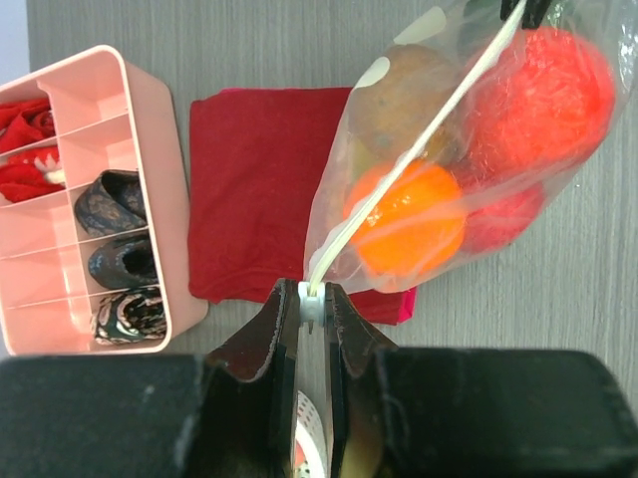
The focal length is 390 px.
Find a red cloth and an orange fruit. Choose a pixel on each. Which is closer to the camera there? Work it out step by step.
Red cloth: pixel (25, 119), depth ~ 42.2 cm
Orange fruit: pixel (411, 233), depth ~ 20.2 cm
Depths: 20.2 < 42.2
Closer: orange fruit
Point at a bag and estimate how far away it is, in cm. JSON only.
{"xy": [422, 194], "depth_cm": 19.9}
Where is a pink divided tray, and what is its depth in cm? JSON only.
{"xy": [45, 263], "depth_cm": 49.7}
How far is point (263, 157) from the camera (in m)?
0.38
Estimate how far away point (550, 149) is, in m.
0.20
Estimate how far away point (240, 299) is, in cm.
42.3
